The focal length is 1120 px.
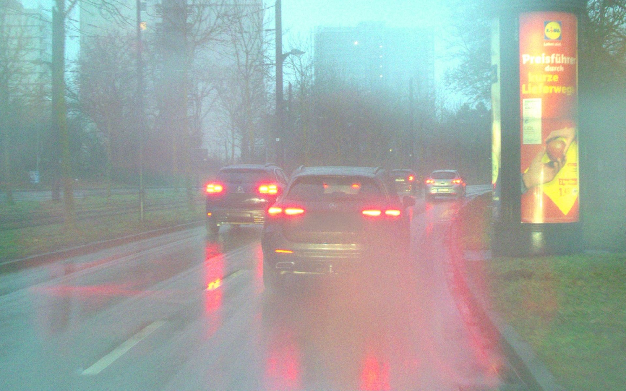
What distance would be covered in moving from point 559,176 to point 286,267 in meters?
6.55

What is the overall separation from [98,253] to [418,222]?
875 cm

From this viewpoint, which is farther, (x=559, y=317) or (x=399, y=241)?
(x=399, y=241)

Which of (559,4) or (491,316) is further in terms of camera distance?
(559,4)

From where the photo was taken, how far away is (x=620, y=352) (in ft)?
29.0

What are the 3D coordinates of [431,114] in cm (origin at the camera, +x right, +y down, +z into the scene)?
(142, -90, 1311)

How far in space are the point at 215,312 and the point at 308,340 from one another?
115cm

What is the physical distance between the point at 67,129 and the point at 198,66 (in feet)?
35.1

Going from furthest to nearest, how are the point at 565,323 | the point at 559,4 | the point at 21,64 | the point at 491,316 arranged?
1. the point at 21,64
2. the point at 559,4
3. the point at 491,316
4. the point at 565,323

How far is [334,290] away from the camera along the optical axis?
13.2 metres

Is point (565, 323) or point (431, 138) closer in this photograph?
point (565, 323)

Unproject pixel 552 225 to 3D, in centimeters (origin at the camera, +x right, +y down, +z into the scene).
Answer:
(389, 55, 1802)

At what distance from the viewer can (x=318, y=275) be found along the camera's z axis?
43.2 feet

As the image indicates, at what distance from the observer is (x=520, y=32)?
59.8 ft

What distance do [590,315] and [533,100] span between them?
7.89 meters

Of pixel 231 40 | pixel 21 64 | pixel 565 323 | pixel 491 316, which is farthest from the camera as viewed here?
pixel 21 64

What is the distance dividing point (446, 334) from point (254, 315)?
2.26 meters

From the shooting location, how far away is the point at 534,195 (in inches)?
713

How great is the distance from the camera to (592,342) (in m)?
9.17

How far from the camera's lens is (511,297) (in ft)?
41.9

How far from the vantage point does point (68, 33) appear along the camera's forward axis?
22.6 metres

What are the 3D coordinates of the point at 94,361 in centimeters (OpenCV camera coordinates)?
(-180, 140, 927)

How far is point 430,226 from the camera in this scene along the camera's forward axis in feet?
43.2
